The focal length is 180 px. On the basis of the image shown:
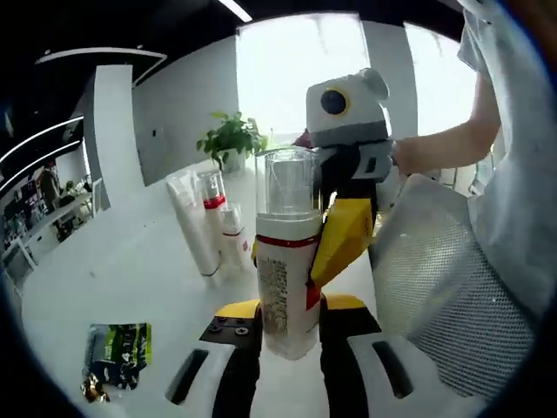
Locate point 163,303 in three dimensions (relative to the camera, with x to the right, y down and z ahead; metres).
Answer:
(-0.195, 0.153, 0.224)

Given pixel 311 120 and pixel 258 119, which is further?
pixel 258 119

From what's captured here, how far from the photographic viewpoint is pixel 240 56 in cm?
188.4

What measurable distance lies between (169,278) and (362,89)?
15.42 inches

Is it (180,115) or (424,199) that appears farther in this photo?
(180,115)

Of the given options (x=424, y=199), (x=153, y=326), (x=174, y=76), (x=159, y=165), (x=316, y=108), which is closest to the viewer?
(x=316, y=108)

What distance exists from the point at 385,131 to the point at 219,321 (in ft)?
0.577

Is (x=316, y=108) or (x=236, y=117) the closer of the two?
(x=316, y=108)

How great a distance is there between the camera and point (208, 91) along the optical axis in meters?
2.156

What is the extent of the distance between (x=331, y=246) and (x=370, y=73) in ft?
0.514

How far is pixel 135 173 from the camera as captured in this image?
6.948 ft

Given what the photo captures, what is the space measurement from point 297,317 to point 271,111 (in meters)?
2.498

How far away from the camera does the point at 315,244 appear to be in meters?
0.082

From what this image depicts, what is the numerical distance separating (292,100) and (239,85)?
783 millimetres

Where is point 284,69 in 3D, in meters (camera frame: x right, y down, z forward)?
(0.016, -1.823, 1.909)

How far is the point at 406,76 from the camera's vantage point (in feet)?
4.821

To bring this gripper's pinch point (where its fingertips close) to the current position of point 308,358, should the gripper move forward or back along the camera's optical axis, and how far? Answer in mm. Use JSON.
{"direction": "forward", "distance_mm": 32}

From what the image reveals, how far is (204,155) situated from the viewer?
2.574 metres

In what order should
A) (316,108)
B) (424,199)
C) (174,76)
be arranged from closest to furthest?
1. (316,108)
2. (424,199)
3. (174,76)

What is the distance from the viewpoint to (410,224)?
0.242 meters

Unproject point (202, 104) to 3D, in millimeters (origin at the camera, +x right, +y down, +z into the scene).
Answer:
(-1203, -1550, 2250)

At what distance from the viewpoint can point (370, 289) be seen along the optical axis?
23.6 cm

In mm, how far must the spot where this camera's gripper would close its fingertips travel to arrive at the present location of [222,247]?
178

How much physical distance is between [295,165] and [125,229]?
664 millimetres

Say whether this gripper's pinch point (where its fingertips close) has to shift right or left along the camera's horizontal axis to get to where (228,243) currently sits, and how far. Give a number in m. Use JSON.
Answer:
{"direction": "left", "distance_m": 0.079}

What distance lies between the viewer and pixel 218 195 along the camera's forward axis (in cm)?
26.4

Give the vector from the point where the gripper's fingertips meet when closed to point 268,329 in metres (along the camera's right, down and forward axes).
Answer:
(-0.006, 0.018, -0.035)
